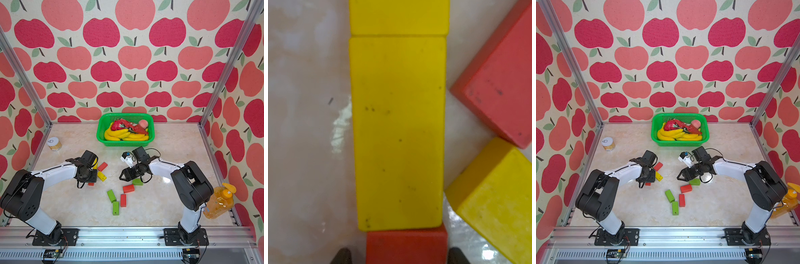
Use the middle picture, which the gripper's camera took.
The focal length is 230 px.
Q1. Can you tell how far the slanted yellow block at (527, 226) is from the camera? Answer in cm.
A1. 8.4 centimeters

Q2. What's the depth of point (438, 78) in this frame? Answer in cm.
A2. 7.1 centimeters

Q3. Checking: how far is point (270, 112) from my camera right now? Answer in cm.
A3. 8.4 centimeters

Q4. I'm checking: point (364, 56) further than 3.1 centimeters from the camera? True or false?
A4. true

